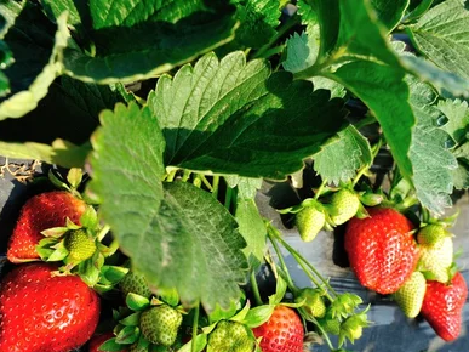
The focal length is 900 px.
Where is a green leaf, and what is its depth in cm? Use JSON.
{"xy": [162, 214], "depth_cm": 28.9}
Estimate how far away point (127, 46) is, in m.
0.297
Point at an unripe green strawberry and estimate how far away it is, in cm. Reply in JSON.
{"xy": [435, 253], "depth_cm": 44.3}
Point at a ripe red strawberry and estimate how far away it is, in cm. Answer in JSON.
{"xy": [41, 318], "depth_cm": 35.9}
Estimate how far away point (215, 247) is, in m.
0.301
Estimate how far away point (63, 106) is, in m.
0.320
